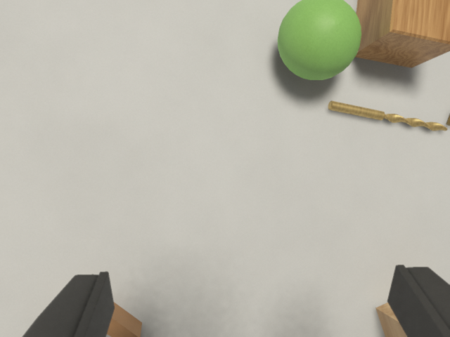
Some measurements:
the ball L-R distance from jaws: 41 millimeters to the right
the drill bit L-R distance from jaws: 89 millimeters to the right
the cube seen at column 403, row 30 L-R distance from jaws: 85 millimeters to the right
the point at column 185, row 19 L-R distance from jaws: 25 millimeters to the left
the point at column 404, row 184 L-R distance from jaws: 106 millimeters to the right
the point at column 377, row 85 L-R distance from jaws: 89 millimeters to the right
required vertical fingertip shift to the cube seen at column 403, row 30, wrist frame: 57 millimeters up
